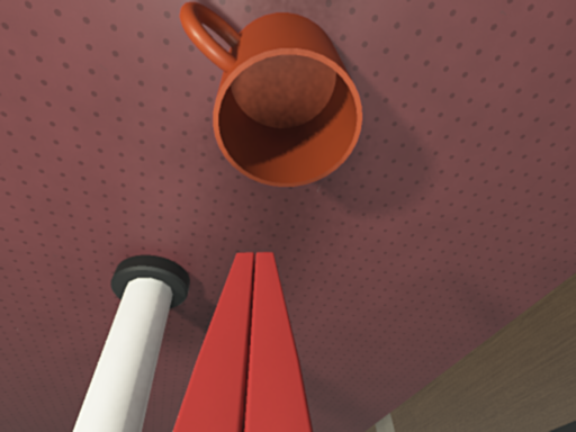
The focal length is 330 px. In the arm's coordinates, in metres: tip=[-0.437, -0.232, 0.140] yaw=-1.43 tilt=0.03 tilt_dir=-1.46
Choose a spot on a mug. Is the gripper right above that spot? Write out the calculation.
Mug: pixel (278, 96)
Going straight down, the gripper lands at: (260, 84)
Offset right in the picture ≈ 0.013 m
Offset up in the picture ≈ -0.010 m
Picture right, in the arm's axes = (cos(yaw), sin(yaw)) = (cos(-1.43), sin(-1.43)) = (0.140, -0.990)
Picture up, in the arm's axes = (-sin(yaw), cos(yaw)) = (0.990, 0.140)
Move = offset right × picture right + offset up × picture up = 0.013 × (0.140, -0.990) + (-0.010) × (0.990, 0.140) = (-0.008, -0.014) m
New position = tip + move = (-0.437, -0.232) + (-0.008, -0.014) = (-0.445, -0.246) m
Length of the move = √((-0.008)² + (-0.014)²) = 0.016 m
Lined up (within 0.02 m)? 0.016 < 0.02, so yes
